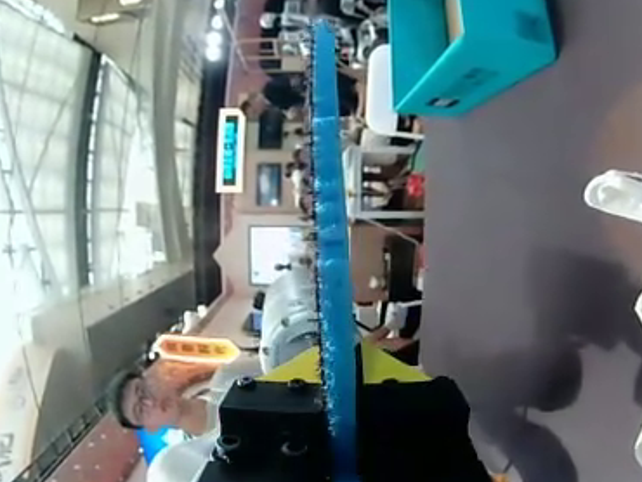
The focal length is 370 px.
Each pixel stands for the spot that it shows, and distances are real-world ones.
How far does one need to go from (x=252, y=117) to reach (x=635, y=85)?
277.72 inches

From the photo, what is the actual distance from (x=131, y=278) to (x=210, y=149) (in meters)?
2.99

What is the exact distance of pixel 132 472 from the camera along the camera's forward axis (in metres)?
2.64

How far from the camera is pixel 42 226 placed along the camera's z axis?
477.7 centimetres

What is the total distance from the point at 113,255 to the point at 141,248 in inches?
24.61

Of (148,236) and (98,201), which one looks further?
(148,236)

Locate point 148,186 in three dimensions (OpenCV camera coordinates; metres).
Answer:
(-3.384, -1.002, 6.523)

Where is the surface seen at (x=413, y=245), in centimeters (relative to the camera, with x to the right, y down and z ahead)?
(66.5, 3.6, 257.0)

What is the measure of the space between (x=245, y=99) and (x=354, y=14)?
3791 mm

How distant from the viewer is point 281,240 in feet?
22.38

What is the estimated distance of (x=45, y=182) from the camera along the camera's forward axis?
4905 millimetres

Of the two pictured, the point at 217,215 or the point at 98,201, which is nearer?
the point at 98,201

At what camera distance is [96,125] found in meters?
5.72

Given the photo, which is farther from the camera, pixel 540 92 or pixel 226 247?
pixel 226 247

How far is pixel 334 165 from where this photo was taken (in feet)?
0.29

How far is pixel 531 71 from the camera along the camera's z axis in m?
0.41

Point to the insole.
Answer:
(325, 217)

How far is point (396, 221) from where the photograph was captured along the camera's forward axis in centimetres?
279.0
